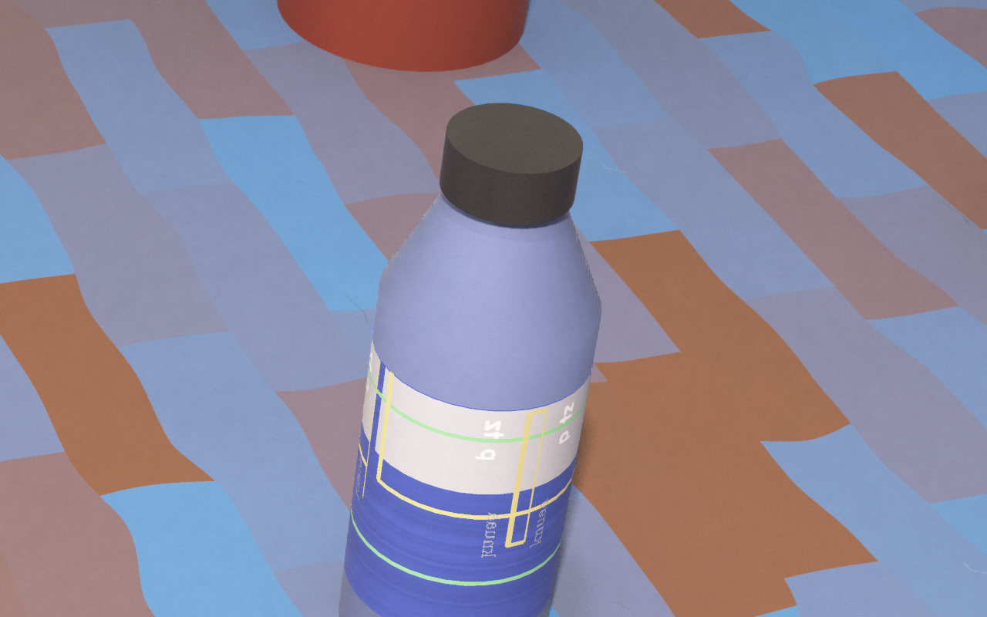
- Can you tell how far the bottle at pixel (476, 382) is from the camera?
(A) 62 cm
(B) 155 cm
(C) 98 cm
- (A)
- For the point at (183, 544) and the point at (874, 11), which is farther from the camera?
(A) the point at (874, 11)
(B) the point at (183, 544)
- (A)
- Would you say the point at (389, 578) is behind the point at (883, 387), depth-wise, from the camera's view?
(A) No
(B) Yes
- (A)
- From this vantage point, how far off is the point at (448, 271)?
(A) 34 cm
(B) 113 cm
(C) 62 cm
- (C)
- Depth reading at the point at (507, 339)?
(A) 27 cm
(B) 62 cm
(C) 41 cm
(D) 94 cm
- (B)
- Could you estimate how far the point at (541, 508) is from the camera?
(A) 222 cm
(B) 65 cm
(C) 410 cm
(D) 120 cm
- (B)
